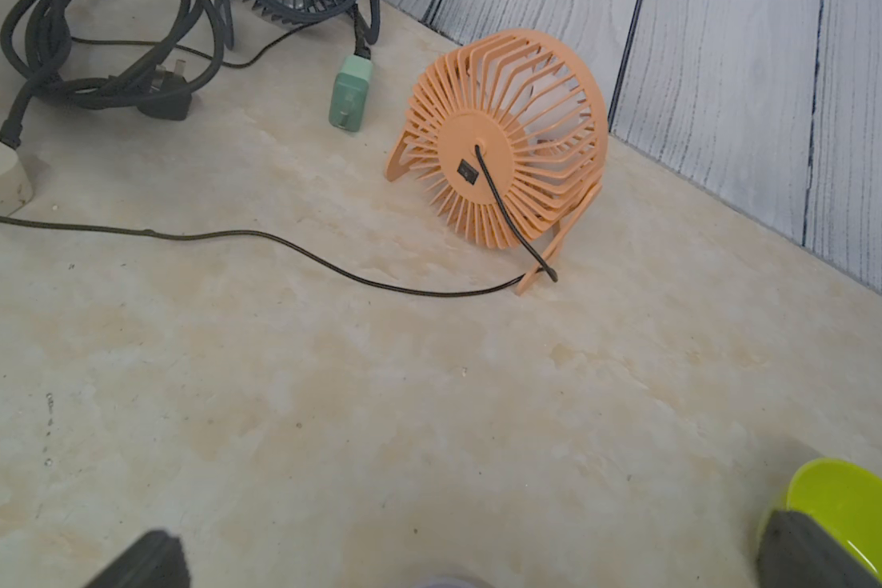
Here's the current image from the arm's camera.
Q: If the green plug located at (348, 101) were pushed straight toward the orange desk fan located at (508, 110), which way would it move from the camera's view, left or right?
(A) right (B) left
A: (A)
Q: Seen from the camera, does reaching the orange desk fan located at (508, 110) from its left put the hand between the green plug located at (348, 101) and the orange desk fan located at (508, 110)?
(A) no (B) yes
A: (B)
